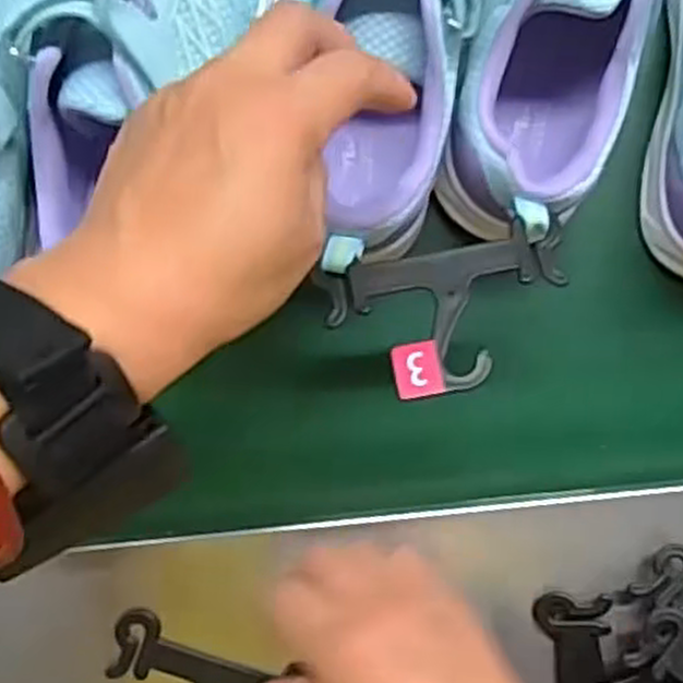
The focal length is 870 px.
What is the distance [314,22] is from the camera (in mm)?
286

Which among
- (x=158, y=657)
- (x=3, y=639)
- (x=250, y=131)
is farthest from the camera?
(x=3, y=639)

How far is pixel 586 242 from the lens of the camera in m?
0.445

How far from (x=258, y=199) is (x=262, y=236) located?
0.034 feet

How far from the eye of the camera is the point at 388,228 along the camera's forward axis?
372 mm

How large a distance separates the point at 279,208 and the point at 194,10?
0.161 meters

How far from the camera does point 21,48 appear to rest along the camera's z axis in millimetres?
352

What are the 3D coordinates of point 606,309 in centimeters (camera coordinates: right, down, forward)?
(13.6, -1.6, 44.2)

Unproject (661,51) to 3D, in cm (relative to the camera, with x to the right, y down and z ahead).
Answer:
(16.2, -14.4, 44.4)

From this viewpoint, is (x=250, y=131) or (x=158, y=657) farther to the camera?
(x=158, y=657)

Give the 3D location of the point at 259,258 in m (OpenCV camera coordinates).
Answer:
(-0.023, -0.023, 0.255)

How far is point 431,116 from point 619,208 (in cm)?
12.5

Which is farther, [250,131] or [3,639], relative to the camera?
[3,639]

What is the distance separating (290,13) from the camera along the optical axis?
28.4cm

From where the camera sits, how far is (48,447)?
0.737ft

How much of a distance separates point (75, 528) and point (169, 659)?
0.590 feet

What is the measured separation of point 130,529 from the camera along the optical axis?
427 mm

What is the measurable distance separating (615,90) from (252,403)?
0.738ft

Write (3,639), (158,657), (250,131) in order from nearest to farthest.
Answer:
(250,131)
(158,657)
(3,639)

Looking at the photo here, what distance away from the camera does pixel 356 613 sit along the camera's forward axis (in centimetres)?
33.4

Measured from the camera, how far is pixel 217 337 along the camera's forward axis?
0.258 meters

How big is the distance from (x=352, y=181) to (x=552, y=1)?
0.386ft
